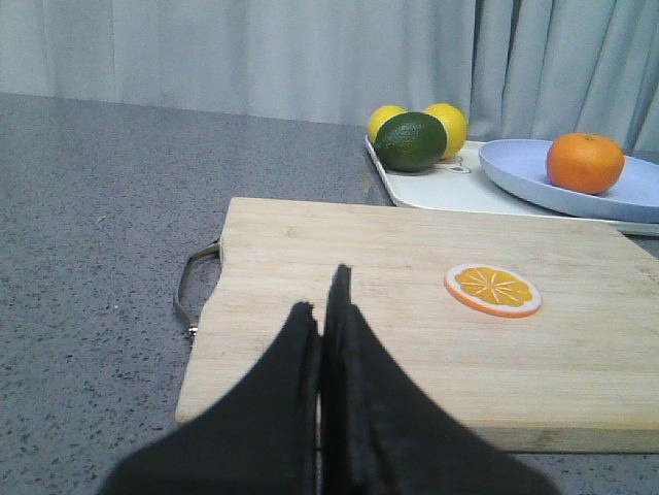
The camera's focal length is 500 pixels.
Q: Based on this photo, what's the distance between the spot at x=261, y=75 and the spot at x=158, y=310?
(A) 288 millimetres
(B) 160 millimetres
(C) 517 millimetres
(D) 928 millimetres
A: (C) 517 millimetres
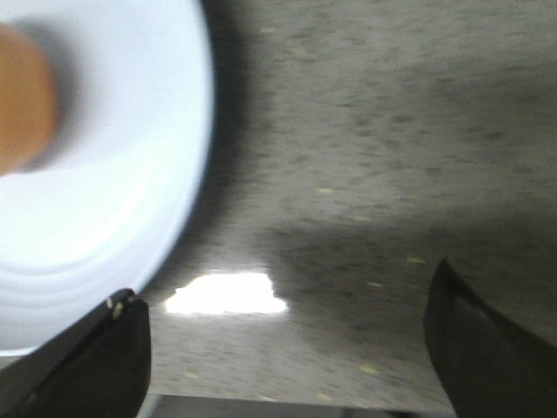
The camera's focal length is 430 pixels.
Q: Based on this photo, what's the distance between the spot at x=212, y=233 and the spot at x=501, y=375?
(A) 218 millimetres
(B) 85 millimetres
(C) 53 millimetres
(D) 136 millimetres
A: (D) 136 millimetres
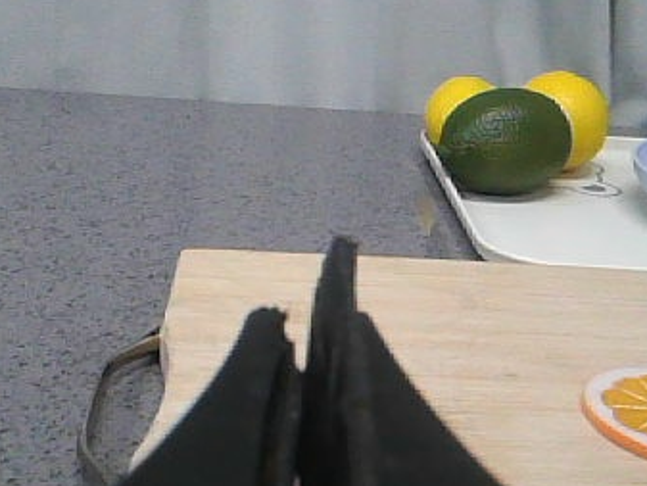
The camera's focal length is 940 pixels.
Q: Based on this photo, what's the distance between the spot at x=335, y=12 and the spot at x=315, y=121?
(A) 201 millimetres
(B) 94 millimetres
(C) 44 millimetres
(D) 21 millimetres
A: (B) 94 millimetres
